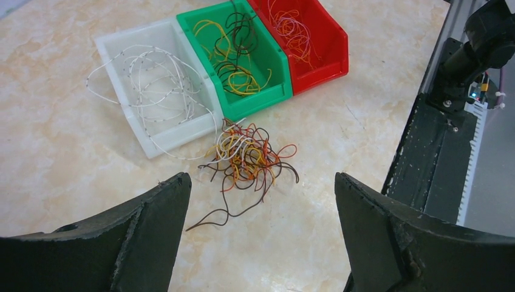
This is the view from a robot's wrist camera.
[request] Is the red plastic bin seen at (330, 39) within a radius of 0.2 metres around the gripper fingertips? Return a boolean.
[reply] false
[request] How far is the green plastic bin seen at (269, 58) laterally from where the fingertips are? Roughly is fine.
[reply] 0.01 metres to the right
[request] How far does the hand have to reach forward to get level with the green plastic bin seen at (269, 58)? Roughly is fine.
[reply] 0.30 metres
